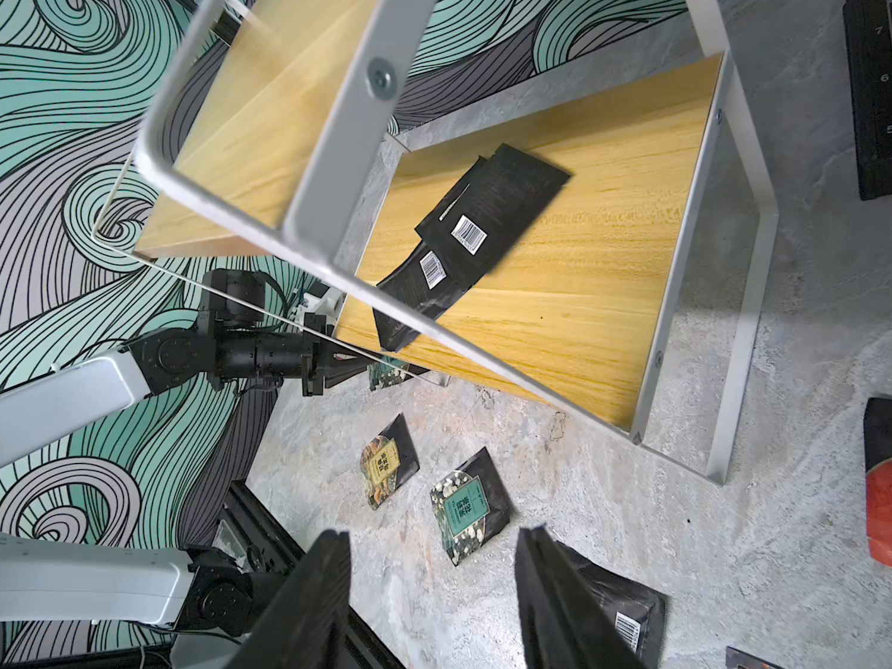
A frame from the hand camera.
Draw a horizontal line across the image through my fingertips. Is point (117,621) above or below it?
Point (117,621) appears below the fingertips in the image.

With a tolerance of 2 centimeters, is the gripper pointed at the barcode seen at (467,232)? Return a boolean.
false

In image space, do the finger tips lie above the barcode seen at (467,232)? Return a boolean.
False.

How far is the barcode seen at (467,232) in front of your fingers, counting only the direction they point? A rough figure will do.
22 centimeters ahead.

